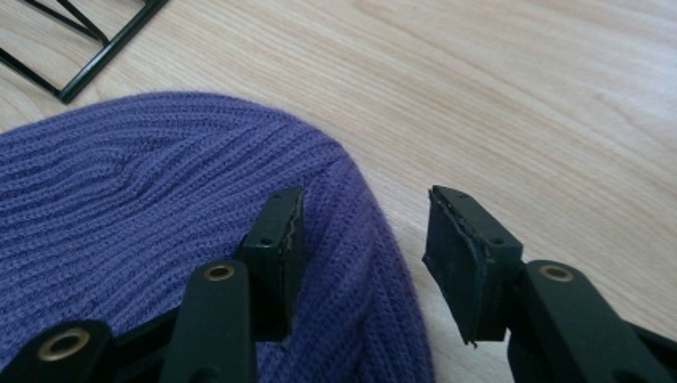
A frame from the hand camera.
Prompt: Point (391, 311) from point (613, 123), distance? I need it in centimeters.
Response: 12.3 centimeters

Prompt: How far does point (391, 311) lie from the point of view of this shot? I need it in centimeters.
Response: 9.8 centimeters or so.

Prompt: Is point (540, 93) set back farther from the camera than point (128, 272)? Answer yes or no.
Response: yes

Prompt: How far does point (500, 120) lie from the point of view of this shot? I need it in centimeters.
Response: Close to 14.4 centimeters.

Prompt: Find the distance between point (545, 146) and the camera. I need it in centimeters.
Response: Roughly 14.0 centimeters from the viewpoint.

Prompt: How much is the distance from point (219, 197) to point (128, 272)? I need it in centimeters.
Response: It comes to 3.7 centimeters.

